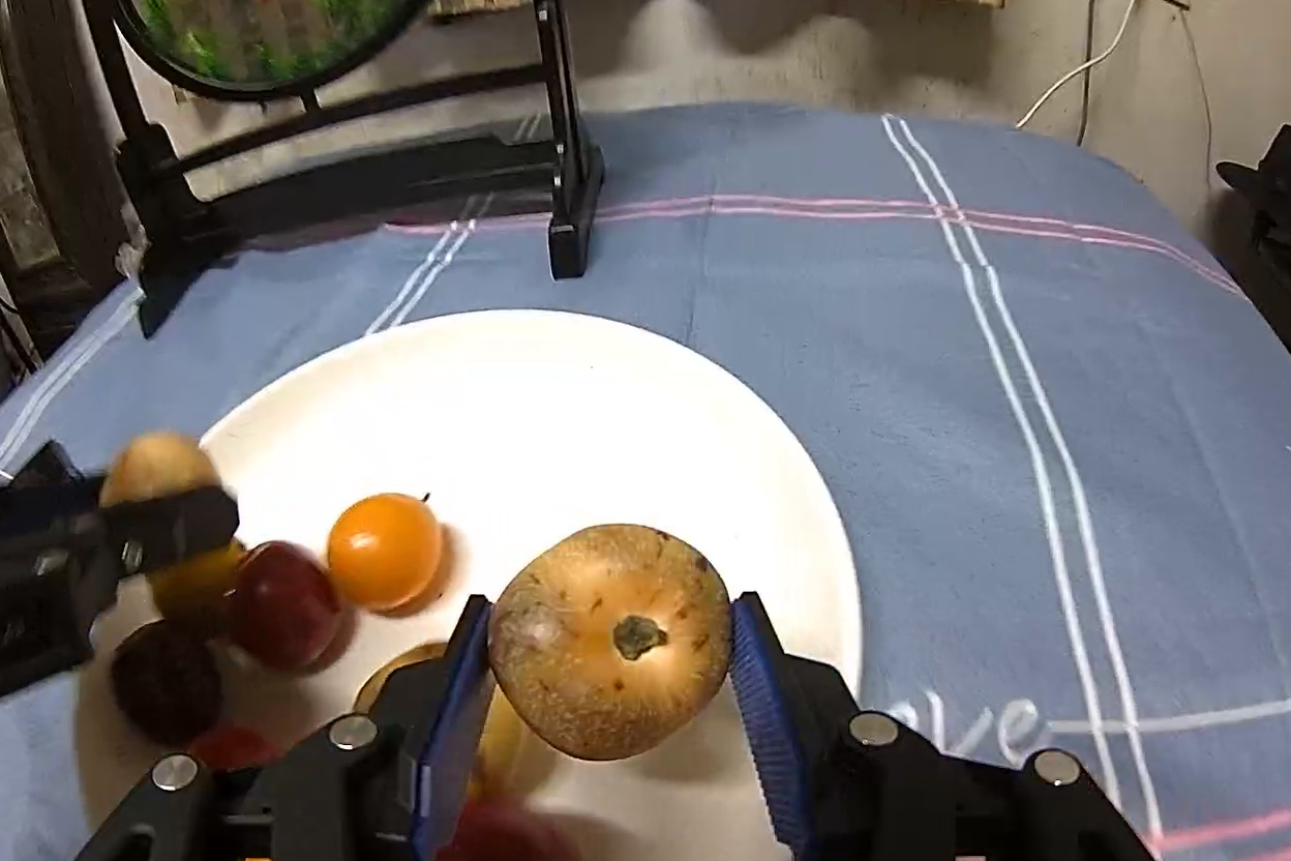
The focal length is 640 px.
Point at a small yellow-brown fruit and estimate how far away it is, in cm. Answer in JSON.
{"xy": [610, 630], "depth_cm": 10.1}
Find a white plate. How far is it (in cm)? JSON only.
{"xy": [535, 424], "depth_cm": 23.5}
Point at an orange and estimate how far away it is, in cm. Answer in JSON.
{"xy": [386, 546], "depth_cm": 17.8}
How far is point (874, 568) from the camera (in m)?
0.18
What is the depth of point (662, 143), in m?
0.44
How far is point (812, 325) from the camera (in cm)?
26.4
